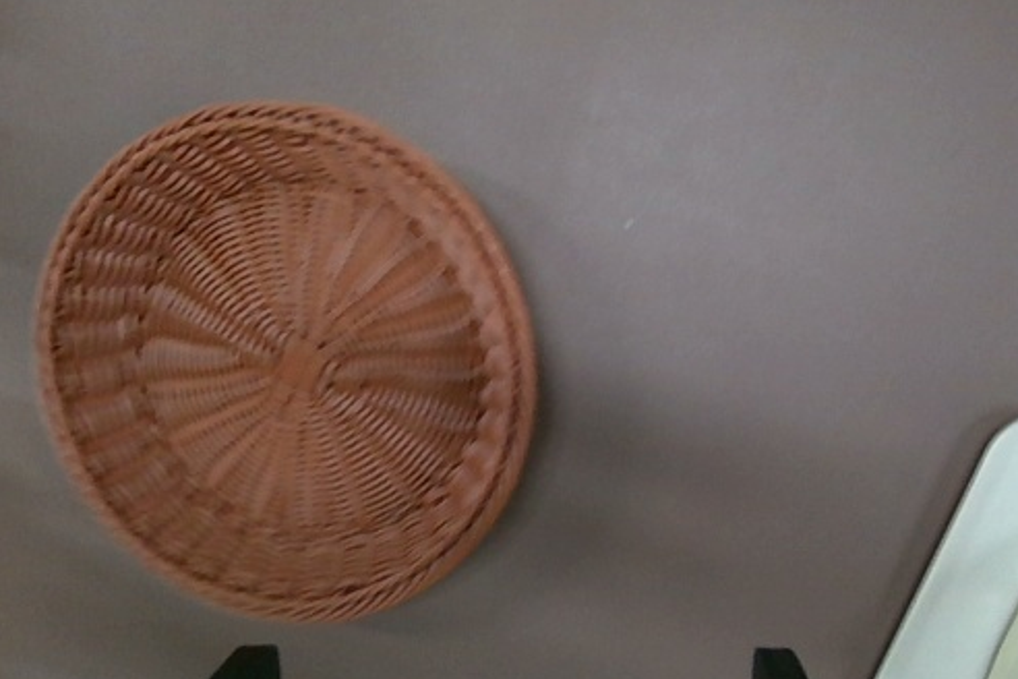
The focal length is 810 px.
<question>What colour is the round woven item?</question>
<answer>Orange-brown</answer>
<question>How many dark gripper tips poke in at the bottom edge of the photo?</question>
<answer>Two</answer>
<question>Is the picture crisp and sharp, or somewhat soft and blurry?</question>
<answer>Somewhat soft and blurry</answer>
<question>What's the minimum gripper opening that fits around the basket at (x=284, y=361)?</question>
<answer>Approximately 0.290 m.</answer>
